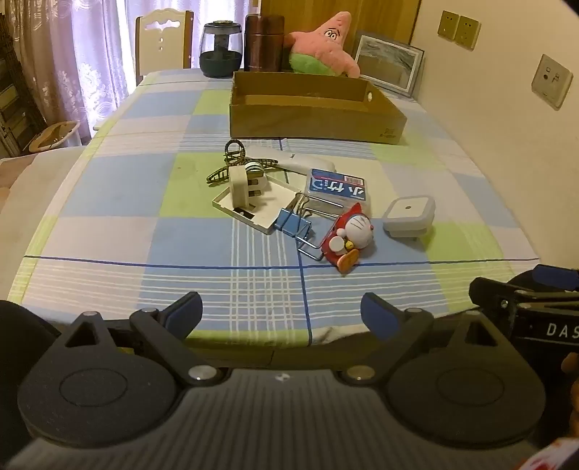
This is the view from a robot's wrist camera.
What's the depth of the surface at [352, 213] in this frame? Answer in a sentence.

Seen from the camera, the surface at [352, 213] lies at a depth of 30.1 centimeters.

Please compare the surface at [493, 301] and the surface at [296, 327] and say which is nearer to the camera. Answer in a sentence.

Between the surface at [493, 301] and the surface at [296, 327], the lens is nearest to the surface at [493, 301].

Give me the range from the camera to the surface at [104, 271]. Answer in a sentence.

The camera sees the surface at [104, 271] at a depth of 26.0 centimeters.

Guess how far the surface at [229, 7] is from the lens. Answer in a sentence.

The surface at [229, 7] appears at a camera distance of 113.4 centimeters.

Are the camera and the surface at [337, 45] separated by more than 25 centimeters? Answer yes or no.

yes

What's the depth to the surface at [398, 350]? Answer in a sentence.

In this image, the depth of the surface at [398, 350] is roughly 6.8 centimeters.

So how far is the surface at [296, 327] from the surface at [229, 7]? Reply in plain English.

Straight-line distance, the surface at [296, 327] to the surface at [229, 7]: 165.8 centimeters.

